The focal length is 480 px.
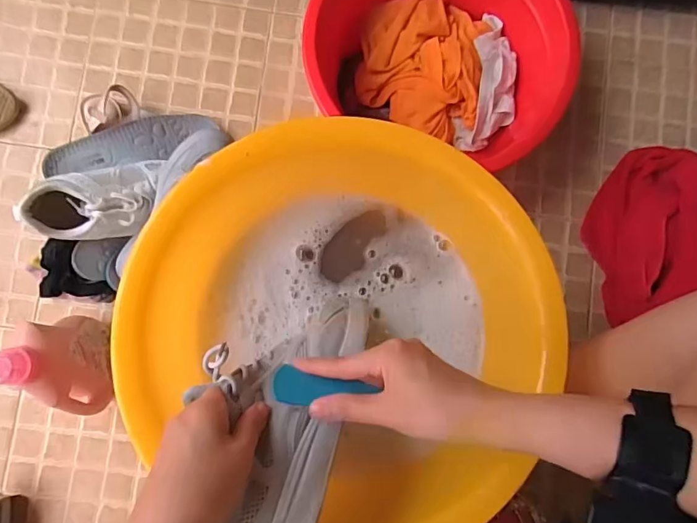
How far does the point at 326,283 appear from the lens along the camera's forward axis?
20.13 inches

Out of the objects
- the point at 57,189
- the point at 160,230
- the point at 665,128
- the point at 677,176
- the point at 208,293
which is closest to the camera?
the point at 160,230

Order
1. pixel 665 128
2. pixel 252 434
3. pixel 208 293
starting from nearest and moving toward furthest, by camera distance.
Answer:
pixel 252 434 < pixel 208 293 < pixel 665 128

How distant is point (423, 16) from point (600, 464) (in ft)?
2.35

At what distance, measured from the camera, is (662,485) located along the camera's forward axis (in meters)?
0.28

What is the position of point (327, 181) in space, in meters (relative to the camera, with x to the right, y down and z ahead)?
(-0.022, -0.084, 0.514)

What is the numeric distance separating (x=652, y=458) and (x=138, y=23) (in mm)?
939

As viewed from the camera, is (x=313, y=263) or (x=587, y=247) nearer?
(x=313, y=263)

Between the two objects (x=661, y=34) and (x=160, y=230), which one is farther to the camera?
(x=661, y=34)

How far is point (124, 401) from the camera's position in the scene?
394 mm

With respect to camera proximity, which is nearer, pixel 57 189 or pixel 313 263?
pixel 313 263

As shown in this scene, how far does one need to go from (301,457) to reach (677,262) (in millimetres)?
677

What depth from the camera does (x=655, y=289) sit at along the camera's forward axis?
740 mm

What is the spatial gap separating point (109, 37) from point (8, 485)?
74.7 centimetres

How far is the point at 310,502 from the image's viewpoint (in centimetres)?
33.0

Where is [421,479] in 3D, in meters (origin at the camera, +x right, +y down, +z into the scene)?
(0.069, 0.205, 0.445)

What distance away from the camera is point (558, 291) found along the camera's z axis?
1.364 ft

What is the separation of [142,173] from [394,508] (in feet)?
1.88

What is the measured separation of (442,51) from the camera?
0.76 m

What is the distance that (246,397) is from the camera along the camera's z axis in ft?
1.25

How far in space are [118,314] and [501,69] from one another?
26.53 inches

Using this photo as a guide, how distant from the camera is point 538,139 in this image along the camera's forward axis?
26.84 inches

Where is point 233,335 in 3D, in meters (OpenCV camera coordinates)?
(-0.118, 0.076, 0.491)
